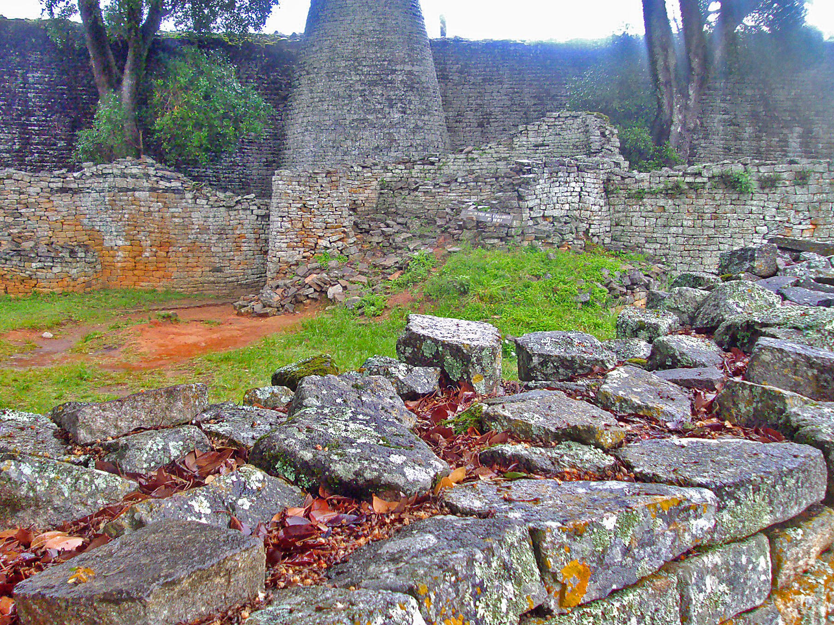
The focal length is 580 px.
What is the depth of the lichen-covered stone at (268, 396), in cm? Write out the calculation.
Edges: (245, 392), (292, 399)
Actual size ≈ 30.1 cm
Size in pixels = √((292 − 245)² + (399 − 392)²) = 48 px
Depth = focal length × actual size / size in pixels = 580 × 30.1 / 48 = 363.7 cm
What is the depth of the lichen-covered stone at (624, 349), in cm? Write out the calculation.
Edges: (604, 346), (651, 344)
Actual size ≈ 36.6 cm
Size in pixels = √((651 − 604)² + (346 − 344)²) = 47 px
Depth = focal length × actual size / size in pixels = 580 × 36.6 / 47 = 451.7 cm
